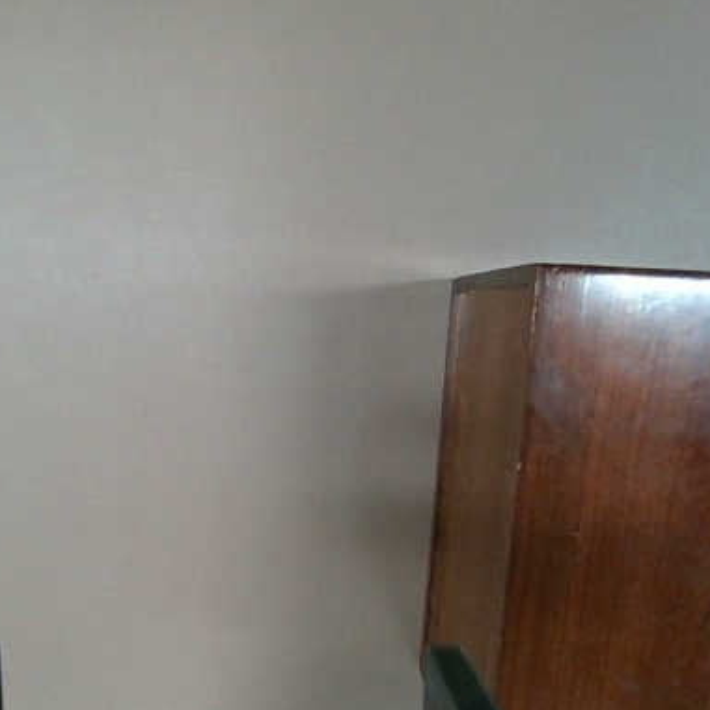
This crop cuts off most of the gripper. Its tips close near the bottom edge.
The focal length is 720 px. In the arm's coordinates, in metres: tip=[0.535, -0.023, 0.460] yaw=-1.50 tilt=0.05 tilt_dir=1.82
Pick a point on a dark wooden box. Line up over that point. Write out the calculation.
Dark wooden box: at (638, 561)
Where the gripper would land: (273, 430)
Gap right in the picture ~ 0.215 m
Gap up in the picture ~ -0.053 m
Picture right, in the arm's axes = (cos(yaw), sin(yaw)) = (cos(-1.50), sin(-1.50)) = (0.071, -0.997)
Picture up, in the arm's axes = (-sin(yaw), cos(yaw)) = (0.997, 0.071)
Move = gap right * picture right + gap up * picture up = 0.215 * (0.071, -0.997) + (-0.053) * (0.997, 0.071) = (-0.038, -0.218) m
Target = tip + move = (0.535, -0.023) + (-0.038, -0.218) = (0.497, -0.241) m
Distance to move = sqrt((-0.038)**2 + (-0.218)**2) = 0.221 m
Lined up before the move (within 0.02 m)? 0.221 >= 0.02, so no
